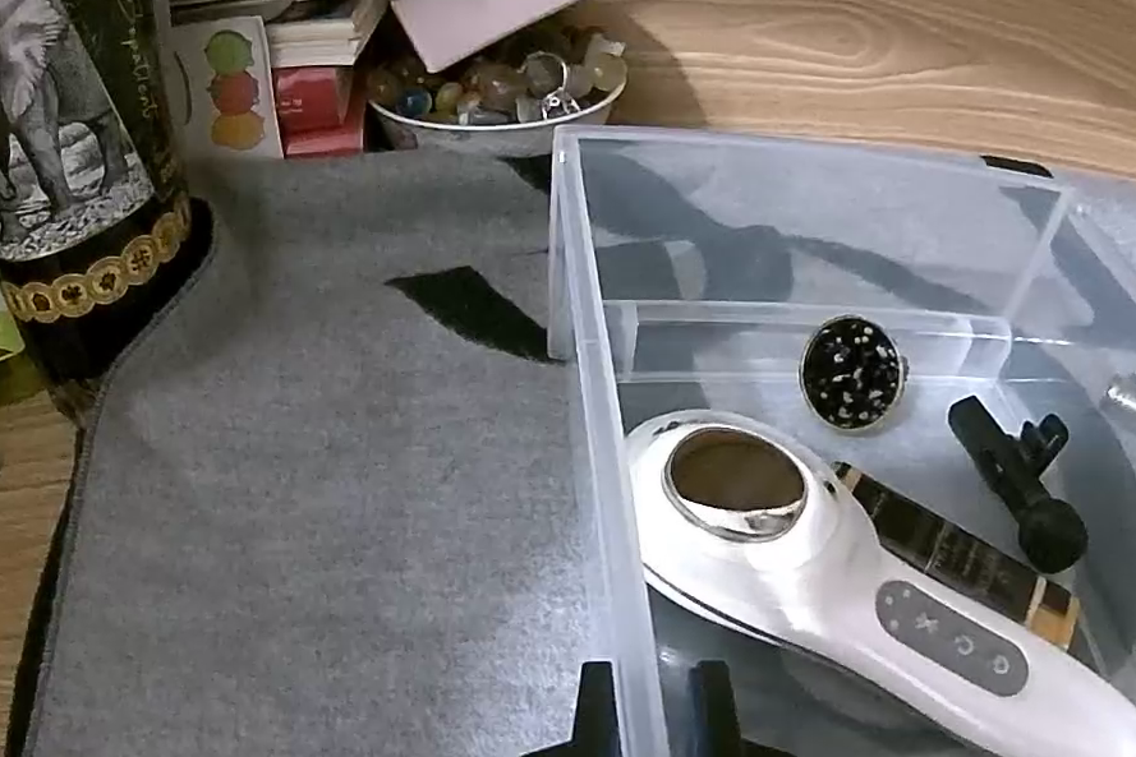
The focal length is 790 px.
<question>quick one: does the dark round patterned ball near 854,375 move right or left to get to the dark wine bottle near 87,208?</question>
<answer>left</answer>
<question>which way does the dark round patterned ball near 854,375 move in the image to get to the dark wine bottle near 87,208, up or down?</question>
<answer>up</answer>
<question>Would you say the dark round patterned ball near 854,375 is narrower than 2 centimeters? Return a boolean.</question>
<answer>false</answer>
